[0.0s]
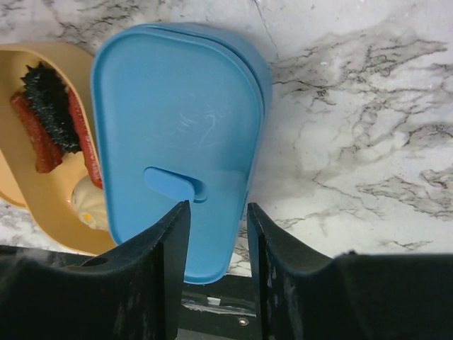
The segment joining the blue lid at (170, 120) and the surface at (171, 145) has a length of 16 millimetres.
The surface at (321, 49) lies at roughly 166 millimetres from the camera.
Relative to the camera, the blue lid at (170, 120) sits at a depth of 164 millimetres.
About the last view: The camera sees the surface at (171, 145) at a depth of 172 millimetres.
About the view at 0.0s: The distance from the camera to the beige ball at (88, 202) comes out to 243 millimetres.
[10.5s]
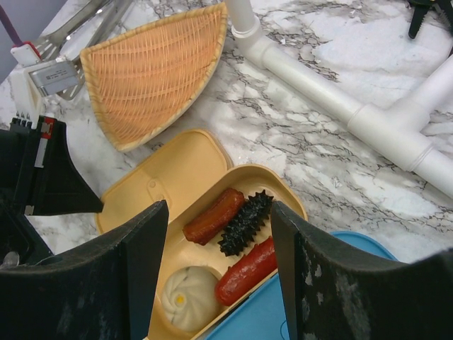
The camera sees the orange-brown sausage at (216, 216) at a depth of 275 millimetres.
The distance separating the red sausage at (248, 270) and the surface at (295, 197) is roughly 79 millimetres.
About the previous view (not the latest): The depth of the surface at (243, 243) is 270 millimetres.
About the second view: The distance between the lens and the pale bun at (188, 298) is 252 millimetres.
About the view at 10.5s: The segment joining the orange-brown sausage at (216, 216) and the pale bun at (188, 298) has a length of 79 millimetres.
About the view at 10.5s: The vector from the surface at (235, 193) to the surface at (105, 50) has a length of 309 millimetres.
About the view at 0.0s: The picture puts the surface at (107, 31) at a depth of 197 millimetres.
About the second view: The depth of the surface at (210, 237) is 276 millimetres.
